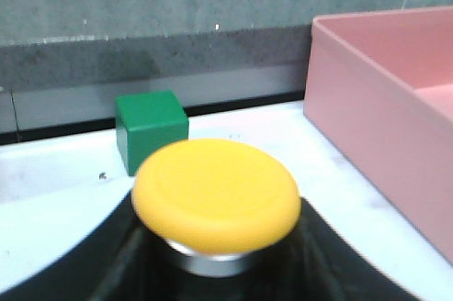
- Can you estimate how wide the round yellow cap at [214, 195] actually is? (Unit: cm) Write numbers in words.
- four centimetres
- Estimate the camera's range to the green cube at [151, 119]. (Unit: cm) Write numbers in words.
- thirty-four centimetres
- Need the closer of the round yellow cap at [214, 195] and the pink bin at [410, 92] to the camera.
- the round yellow cap
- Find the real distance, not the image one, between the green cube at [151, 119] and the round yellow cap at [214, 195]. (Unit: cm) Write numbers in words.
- twenty-five centimetres
